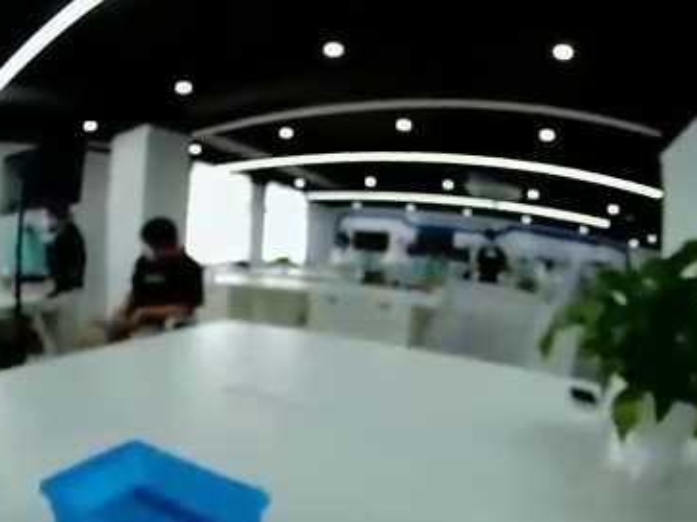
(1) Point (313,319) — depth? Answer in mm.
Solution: about 2971 mm
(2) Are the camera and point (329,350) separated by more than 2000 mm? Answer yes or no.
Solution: no
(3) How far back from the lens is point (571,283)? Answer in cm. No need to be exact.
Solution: about 306 cm
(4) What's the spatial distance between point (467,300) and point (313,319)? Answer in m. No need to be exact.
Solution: about 1.55 m
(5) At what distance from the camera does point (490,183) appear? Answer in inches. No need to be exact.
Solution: about 202 in
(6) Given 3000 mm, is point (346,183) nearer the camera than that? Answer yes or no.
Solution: no
